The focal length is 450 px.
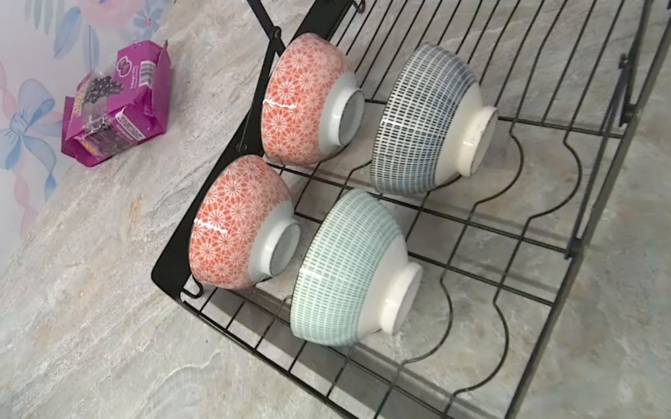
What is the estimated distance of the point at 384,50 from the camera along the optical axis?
50.5cm

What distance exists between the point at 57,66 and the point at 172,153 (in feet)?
0.927

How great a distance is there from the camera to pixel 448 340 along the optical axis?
367mm

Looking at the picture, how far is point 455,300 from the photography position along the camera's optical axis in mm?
379

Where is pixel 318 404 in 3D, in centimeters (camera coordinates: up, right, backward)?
(-14.7, -1.7, -37.4)

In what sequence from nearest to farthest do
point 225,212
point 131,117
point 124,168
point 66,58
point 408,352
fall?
point 225,212 < point 408,352 < point 131,117 < point 124,168 < point 66,58

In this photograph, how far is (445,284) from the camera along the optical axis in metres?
0.386

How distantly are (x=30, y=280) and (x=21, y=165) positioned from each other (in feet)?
0.630

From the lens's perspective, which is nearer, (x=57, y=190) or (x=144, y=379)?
(x=144, y=379)

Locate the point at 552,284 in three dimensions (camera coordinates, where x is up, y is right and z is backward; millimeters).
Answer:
(-48, 144, -365)

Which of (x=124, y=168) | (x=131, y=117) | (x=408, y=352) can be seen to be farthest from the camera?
(x=124, y=168)

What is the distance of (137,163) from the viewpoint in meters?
0.589

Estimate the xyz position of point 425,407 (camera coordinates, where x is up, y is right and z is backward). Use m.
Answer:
(-0.131, 0.059, -0.349)

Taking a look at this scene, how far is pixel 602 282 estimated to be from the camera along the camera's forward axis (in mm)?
365

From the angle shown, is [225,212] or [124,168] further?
[124,168]

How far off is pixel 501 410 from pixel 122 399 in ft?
1.111

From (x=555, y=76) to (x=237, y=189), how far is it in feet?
0.930

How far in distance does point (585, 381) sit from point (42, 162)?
28.85 inches

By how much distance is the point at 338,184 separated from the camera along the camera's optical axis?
1.438ft

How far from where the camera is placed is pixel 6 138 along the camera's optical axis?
60.1 cm

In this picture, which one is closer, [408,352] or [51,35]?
[408,352]

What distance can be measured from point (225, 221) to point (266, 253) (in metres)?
0.043

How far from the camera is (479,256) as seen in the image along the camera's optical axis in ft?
1.271
